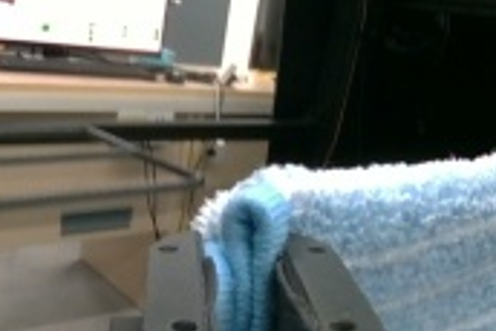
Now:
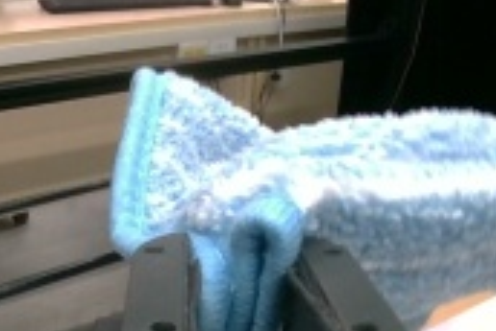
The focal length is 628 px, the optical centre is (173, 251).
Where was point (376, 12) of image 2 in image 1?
[302, 100]
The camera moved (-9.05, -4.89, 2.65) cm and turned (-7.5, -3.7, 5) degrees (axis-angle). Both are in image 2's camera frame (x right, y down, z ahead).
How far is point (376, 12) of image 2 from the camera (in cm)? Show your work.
Same point in image 1: (302, 100)
Lens distortion: small
With the camera's turn undone = (302, 100) rotated by (7.5, 3.7, -5) degrees = (333, -7)
Parallax in x = 333 - 376 = -43 px
Pixels from centre = 333 - 173 = 160 px
Depth = (focal length × move right - pixels from centre × move ahead) / parallax = (628 × (-9.05) - 160 × 2.65) / (-43) = (-5683.4 - 424) / (-43) = -6107.4 / (-43) = 142.0 cm
